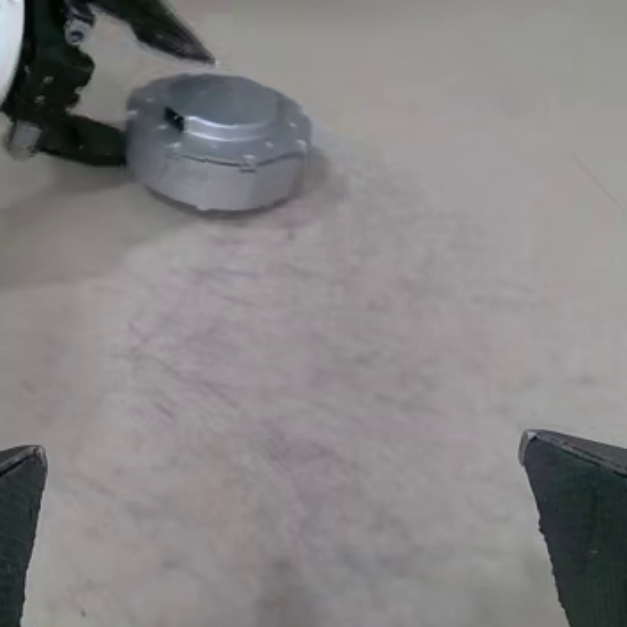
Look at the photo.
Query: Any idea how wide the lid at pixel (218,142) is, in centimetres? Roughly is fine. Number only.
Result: 9
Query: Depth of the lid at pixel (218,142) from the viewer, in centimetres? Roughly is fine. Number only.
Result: 32
